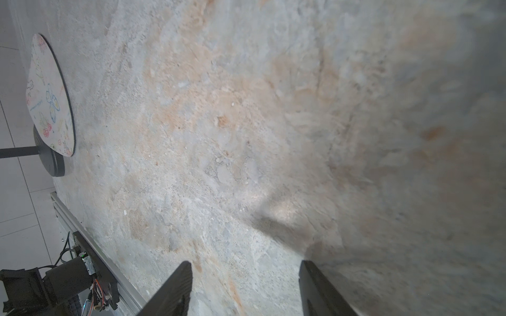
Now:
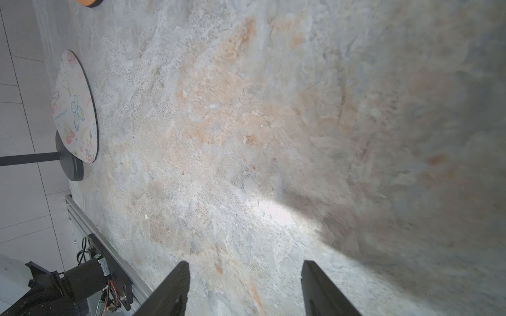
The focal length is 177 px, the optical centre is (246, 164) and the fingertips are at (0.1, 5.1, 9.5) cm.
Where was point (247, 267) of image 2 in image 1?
[225, 265]
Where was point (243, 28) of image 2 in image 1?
out of view
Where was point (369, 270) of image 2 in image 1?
[354, 268]
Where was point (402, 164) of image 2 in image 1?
[391, 141]
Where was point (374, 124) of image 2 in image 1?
[358, 92]
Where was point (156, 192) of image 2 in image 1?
[132, 186]
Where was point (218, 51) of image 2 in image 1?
[183, 18]
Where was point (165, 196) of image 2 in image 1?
[141, 189]
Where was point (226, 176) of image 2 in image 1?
[199, 165]
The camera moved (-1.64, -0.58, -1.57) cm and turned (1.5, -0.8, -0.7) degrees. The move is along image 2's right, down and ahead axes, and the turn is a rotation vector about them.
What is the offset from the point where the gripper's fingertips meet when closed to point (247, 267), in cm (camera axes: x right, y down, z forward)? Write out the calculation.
Same point in image 1: (225, 265)
Lens distortion: small
Corrected for the turn = (225, 265) rotated by (-1.5, 0.8, 0.7) degrees = (226, 271)
Shift in x = 226 - 247 = -21 px
Pixels from centre = 226 - 246 = -20 px
Depth = (focal length × move right - pixels from centre × move ahead) / shift = (177 × (-1.64) - (-20) × (-1.57)) / (-21) = (-290.28 - 31.4) / (-21) = -321.68 / (-21) = 15.3 cm
Right of the camera ≈ 0.0 cm
Down from the camera ≈ 8.3 cm
Offset = (right, down, depth) - fingertips = (0.0, 8.3, 15.3) - (0.1, 5.1, 9.5) = (-0.1, 3.2, 5.8) cm
Between the fingers? no
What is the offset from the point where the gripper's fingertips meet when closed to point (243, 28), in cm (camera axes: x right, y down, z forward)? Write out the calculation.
Same point in image 1: out of view, so can't triangulate
Estimated depth ≈ 11.4 cm
Right of the camera ≈ -0.2 cm
Down from the camera ≈ -8.2 cm
Offset = (right, down, depth) - fingertips = (-0.2, -8.2, 11.4) - (0.1, 5.1, 9.5) = (-0.3, -13.3, 1.9) cm
Between the fingers? no
